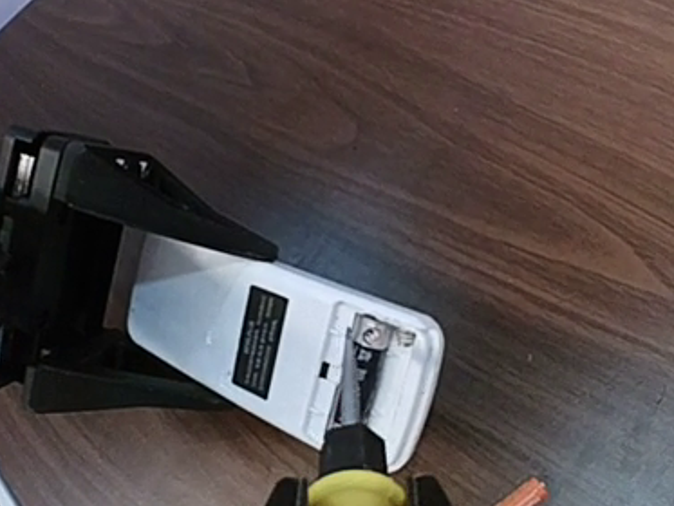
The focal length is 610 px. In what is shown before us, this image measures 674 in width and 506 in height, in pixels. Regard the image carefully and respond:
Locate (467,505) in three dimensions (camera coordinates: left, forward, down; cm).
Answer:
(-5.0, 22.3, 9.9)

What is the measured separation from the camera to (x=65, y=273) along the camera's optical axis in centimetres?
21.8

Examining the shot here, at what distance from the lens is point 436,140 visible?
309 mm

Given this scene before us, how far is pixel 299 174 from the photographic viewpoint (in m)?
0.325

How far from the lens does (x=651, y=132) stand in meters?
0.272

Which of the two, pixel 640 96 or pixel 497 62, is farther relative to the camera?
pixel 497 62

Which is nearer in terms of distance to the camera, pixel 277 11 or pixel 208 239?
pixel 208 239

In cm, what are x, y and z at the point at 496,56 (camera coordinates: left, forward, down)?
(-9.0, 32.4, -10.9)

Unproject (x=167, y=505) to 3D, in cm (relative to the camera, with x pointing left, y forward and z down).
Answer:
(7.6, 25.7, 11.6)

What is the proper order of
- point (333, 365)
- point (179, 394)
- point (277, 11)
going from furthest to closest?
point (277, 11) > point (179, 394) > point (333, 365)

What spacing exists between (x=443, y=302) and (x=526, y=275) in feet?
0.126

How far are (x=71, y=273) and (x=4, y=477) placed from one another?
0.501ft

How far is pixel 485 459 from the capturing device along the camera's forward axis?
0.229 meters

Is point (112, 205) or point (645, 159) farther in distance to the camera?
point (645, 159)

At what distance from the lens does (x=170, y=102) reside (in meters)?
0.386

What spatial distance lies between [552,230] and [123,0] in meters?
0.409

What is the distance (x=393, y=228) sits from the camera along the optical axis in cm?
29.2

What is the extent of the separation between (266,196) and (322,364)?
148 millimetres

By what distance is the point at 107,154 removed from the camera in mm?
201

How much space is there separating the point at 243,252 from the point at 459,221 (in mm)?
116

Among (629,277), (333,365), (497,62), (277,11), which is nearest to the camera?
(333,365)

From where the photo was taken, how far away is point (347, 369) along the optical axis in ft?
0.602
